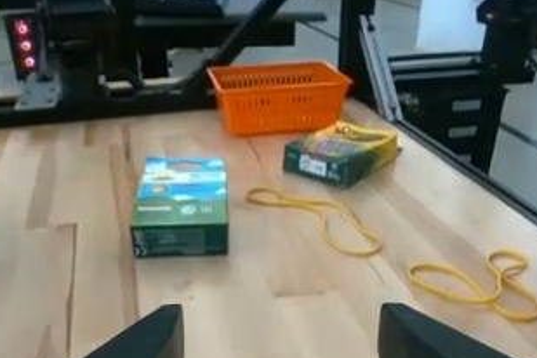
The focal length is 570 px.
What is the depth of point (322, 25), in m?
1.087
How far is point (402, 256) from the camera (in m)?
0.418
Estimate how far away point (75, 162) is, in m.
0.597
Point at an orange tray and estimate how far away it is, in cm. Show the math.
Pixel: (277, 98)
Edges: (218, 101), (344, 94)
Size in pixels = sqrt((344 - 218)^2 + (101 - 94)^2) = 126 px
True size: about 14.8 cm
Depth = focal length * true size / size in pixels = 570 * 14.8 / 126 = 67.0 cm
